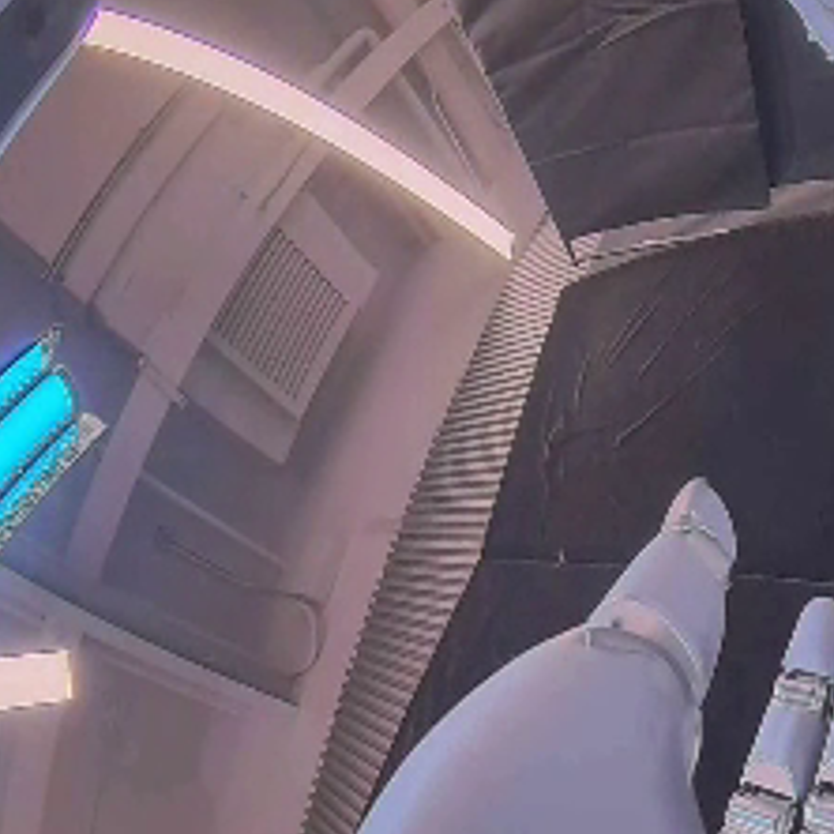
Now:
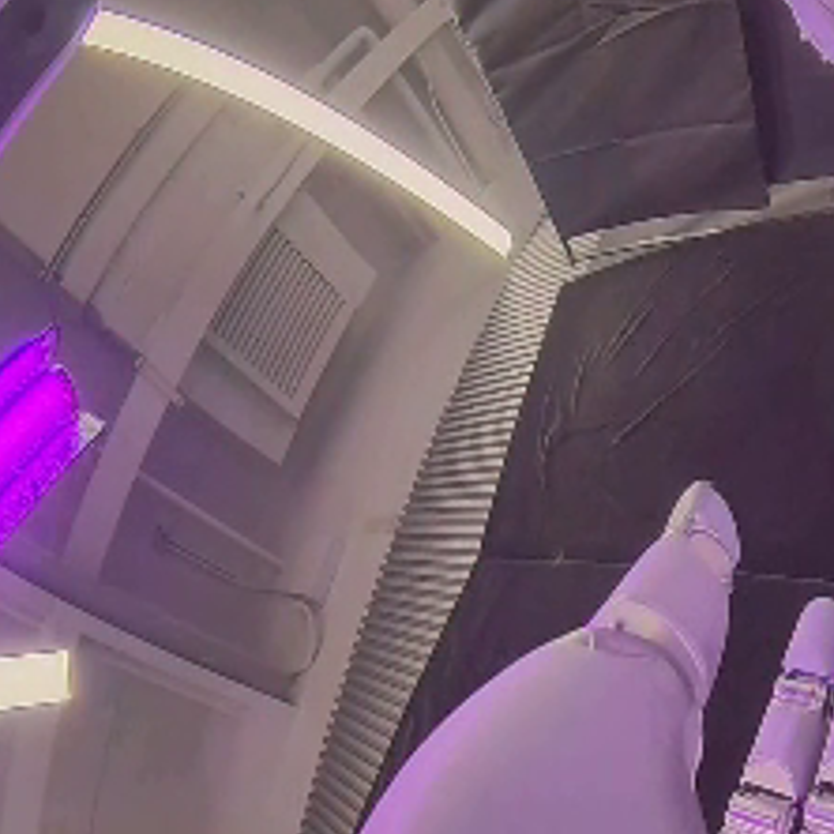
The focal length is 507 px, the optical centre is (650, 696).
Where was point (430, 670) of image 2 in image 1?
[431, 671]
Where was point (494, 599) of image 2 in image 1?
[495, 600]
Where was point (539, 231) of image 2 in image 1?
[541, 231]
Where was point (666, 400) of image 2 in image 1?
[668, 401]
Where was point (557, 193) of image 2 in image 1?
[560, 194]
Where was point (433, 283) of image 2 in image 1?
[436, 284]
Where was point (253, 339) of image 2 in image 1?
[255, 340]
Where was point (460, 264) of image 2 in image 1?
[462, 265]
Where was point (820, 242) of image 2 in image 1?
[822, 243]
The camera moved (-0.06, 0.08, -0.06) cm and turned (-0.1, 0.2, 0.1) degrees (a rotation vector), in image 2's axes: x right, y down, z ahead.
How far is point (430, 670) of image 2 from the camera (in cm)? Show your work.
In image 1: (431, 671)
Lens distortion: too large to triangulate
Depth ≈ 121.5 cm
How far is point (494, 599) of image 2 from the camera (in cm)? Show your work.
In image 1: (495, 600)
Lens distortion: too large to triangulate
Depth ≈ 114.5 cm
